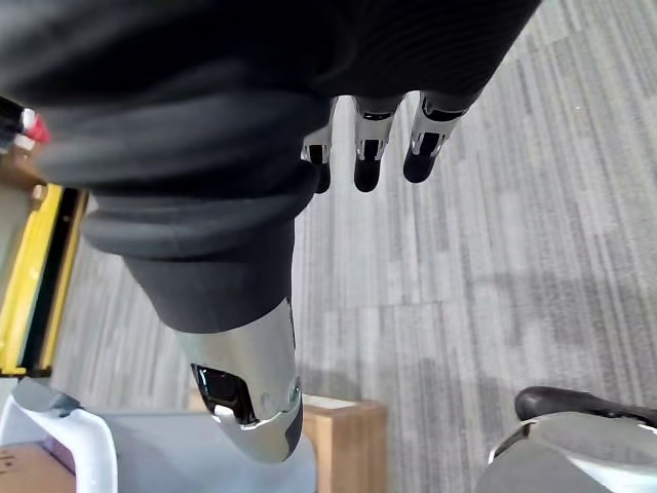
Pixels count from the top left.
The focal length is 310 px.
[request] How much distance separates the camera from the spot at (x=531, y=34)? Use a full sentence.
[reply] Looking through the camera, the spot at (x=531, y=34) is about 65.0 centimeters away.
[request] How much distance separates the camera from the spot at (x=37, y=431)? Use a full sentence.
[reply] Looking through the camera, the spot at (x=37, y=431) is about 46.2 centimeters away.
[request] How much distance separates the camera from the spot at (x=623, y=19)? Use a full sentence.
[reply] Looking through the camera, the spot at (x=623, y=19) is about 55.1 centimeters away.
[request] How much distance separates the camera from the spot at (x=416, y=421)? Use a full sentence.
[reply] Looking through the camera, the spot at (x=416, y=421) is about 59.2 centimeters away.
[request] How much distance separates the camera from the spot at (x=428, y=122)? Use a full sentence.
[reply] Looking through the camera, the spot at (x=428, y=122) is about 13.6 centimeters away.
